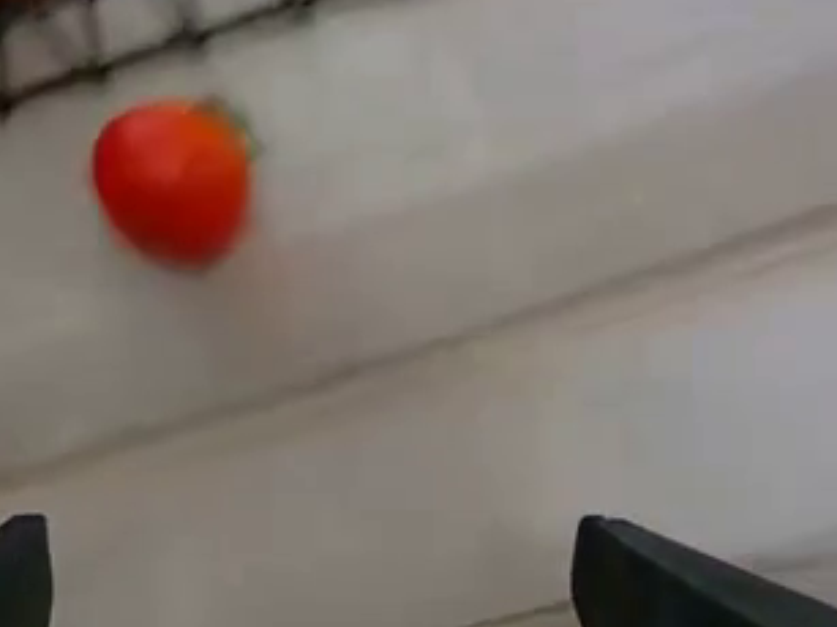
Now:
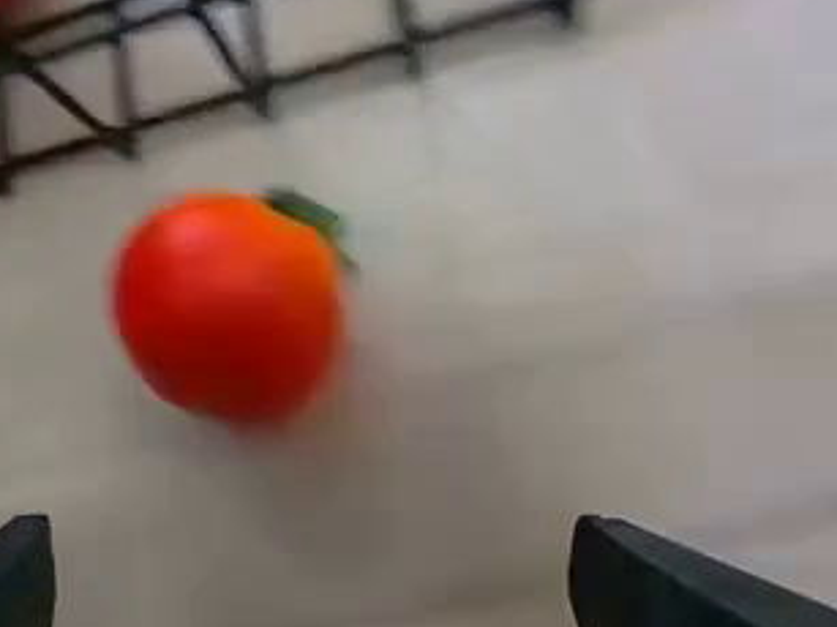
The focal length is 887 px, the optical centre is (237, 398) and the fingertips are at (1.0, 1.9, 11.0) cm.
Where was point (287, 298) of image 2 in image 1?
[213, 177]
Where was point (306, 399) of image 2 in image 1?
[228, 245]
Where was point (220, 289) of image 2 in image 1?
[166, 170]
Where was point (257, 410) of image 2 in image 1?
[193, 251]
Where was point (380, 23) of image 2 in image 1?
out of view
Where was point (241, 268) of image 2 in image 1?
[181, 153]
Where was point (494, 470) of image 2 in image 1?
[370, 289]
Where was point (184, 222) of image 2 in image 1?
[140, 118]
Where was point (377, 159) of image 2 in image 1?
[277, 85]
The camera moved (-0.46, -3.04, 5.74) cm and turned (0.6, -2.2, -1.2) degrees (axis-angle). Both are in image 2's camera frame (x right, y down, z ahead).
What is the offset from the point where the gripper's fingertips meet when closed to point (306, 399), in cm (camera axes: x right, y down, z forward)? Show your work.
In image 1: (228, 245)
Lens distortion: small
Without the rotation = (228, 245) rotated by (-0.6, 2.2, 1.2) degrees = (265, 255)
Parallax in y = 255 - 399 = -144 px
Pixels from centre = 255 - 398 = -143 px
Depth = (focal length * move down - pixels from centre * move ahead) / parallax = (887 * (-3.04) - (-143) * 5.74) / (-144) = (-2696.48 - (-820.82)) / (-144) = -1875.66 / (-144) = 13.0 cm
Right of the camera = (x - centre x) * depth / focal length = (306 - 237) * 13.0 / 887 = 1.0 cm
Down from the camera = (y - centre y) * depth / focal length = (399 - 398) * 13.0 / 887 = 0.0 cm
From the fingertips = (right, down, depth) - fingertips = (1.0, 0.0, 13.0) - (1.0, 1.9, 11.0) = (0.0, -1.9, 2.0) cm
Would the fingertips close on that exact spot? no
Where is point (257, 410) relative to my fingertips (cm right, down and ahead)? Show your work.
In image 1: (193, 251)
Lens distortion: small
Without the rotation = (193, 251) rotated by (-0.6, 2.2, 1.2) degrees = (230, 260)
Parallax in y = 260 - 410 = -150 px
Pixels from centre = 260 - 398 = -138 px
Depth = (focal length * move down - pixels from centre * move ahead) / parallax = (887 * (-3.04) - (-138) * 5.74) / (-150) = (-2696.48 - (-792.12)) / (-150) = -1904.36 / (-150) = 12.7 cm
Right of the camera = (x - centre x) * depth / focal length = (257 - 237) * 12.7 / 887 = 0.3 cm
Down from the camera = (y - centre y) * depth / focal length = (410 - 398) * 12.7 / 887 = 0.2 cm
From the fingertips = (right, down, depth) - fingertips = (0.3, 0.2, 12.7) - (1.0, 1.9, 11.0) = (-0.7, -1.7, 1.7) cm
Would the fingertips close on that exact spot? no
